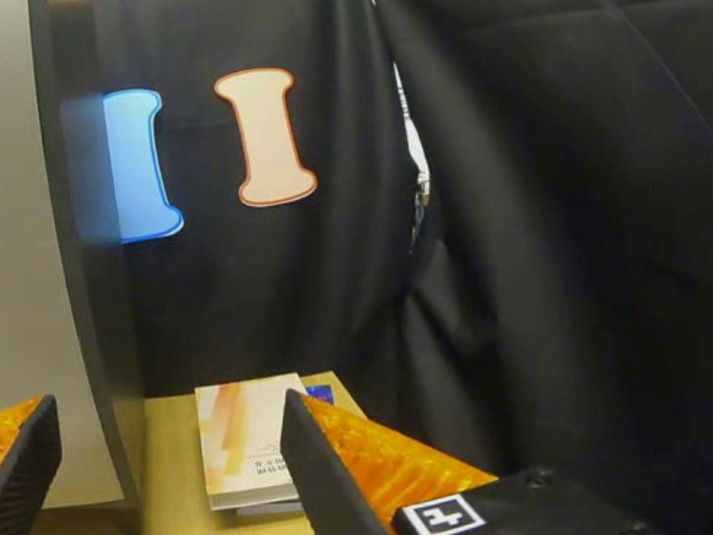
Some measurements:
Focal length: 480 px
How much distance separates the camera from the booklet located at 252,442, in cm? Return JSON. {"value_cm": 58.7}
How much distance separates the camera from point 194,189, in cm? Return JSON. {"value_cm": 83.6}
How much distance separates the camera from point 452,168, in cm? Return JSON. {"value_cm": 90.8}
How much distance separates the camera from point 478,195, in cm? Return JSON. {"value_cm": 85.6}
How much distance separates the camera from point 158,100, in cm? Return JSON. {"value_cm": 69.5}
How much distance separates the camera from point 206,389, in cm? Return JSON. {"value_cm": 69.8}
